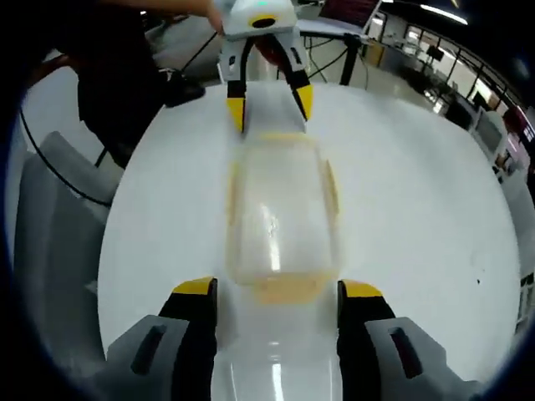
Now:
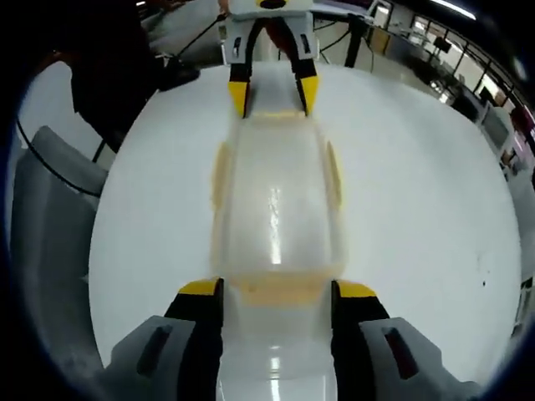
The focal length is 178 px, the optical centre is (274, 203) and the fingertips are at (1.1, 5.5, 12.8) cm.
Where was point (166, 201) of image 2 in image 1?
[177, 212]
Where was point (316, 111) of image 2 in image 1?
[312, 126]
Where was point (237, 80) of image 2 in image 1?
[234, 96]
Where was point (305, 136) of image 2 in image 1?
[303, 151]
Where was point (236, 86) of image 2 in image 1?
[233, 102]
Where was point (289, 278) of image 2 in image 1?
[292, 278]
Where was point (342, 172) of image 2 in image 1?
[339, 185]
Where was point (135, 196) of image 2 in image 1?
[145, 207]
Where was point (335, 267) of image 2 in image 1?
[335, 269]
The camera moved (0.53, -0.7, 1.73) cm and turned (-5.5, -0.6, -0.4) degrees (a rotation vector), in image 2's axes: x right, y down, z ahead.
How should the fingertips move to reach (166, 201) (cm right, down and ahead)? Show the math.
In image 1: (177, 212)
Lens distortion: too large to triangulate
Depth ≈ 15.9 cm
Right of the camera ≈ -11.1 cm
Down from the camera ≈ -0.2 cm
Offset = (right, down, depth) - fingertips = (-11.1, -0.2, 15.9) - (1.1, 5.5, 12.8) = (-12.2, -5.7, 3.1) cm
Between the fingers? no
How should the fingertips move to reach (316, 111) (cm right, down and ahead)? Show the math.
In image 1: (312, 126)
Lens distortion: too large to triangulate
Depth ≈ 21.3 cm
Right of the camera ≈ 5.7 cm
Down from the camera ≈ -12.5 cm
Offset = (right, down, depth) - fingertips = (5.7, -12.5, 21.3) - (1.1, 5.5, 12.8) = (4.6, -18.0, 8.5) cm
Between the fingers? no
